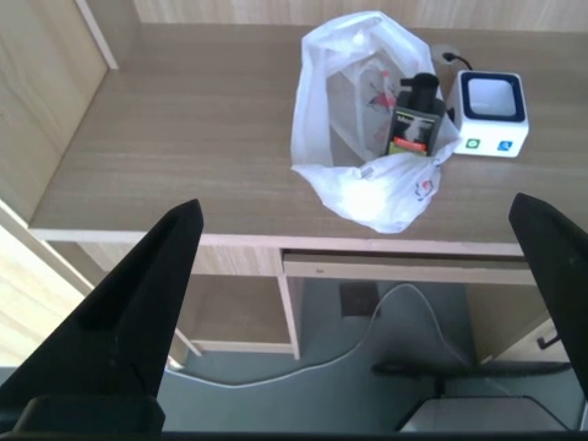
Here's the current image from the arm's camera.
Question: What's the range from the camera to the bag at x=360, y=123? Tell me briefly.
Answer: 59.2 cm from the camera.

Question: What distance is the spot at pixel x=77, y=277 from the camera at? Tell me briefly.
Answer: It's about 63.4 cm away.

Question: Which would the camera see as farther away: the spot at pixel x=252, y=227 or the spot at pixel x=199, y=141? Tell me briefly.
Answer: the spot at pixel x=199, y=141

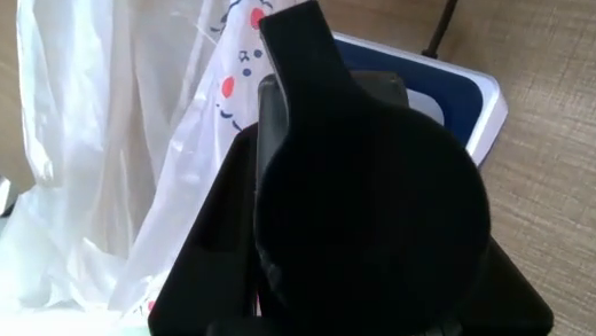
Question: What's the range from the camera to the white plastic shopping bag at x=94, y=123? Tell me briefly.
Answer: 30.5 cm from the camera.

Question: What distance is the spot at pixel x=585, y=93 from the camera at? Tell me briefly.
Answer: It's about 17.8 cm away.

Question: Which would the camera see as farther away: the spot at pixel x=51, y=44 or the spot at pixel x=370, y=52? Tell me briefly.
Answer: the spot at pixel x=51, y=44

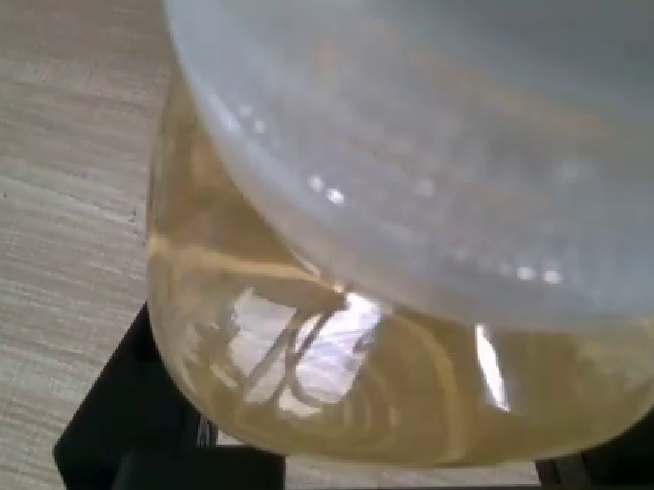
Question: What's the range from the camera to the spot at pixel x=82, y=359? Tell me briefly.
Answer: 19.5 cm from the camera.

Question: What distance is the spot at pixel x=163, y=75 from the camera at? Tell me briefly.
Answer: It's about 22.7 cm away.

